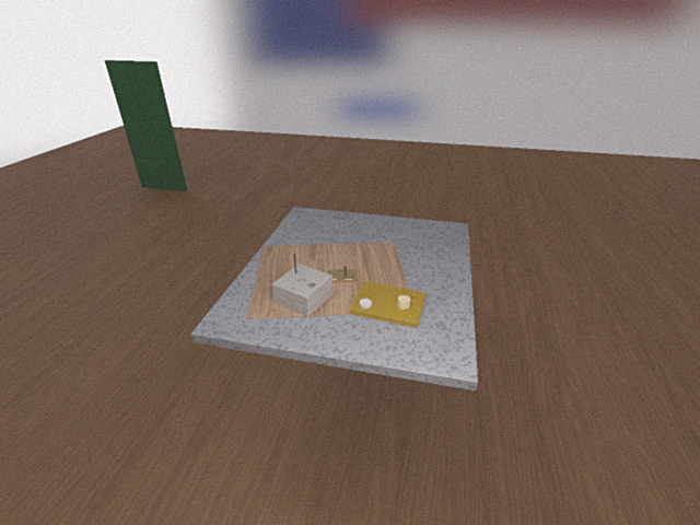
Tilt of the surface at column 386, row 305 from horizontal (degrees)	0°
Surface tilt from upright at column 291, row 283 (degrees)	90°
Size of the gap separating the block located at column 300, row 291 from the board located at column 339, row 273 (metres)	0.03 metres
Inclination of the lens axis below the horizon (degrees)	33°
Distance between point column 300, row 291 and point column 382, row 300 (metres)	0.20 metres
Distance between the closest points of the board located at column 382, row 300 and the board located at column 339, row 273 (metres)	0.02 metres
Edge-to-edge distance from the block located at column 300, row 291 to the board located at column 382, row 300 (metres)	0.07 metres
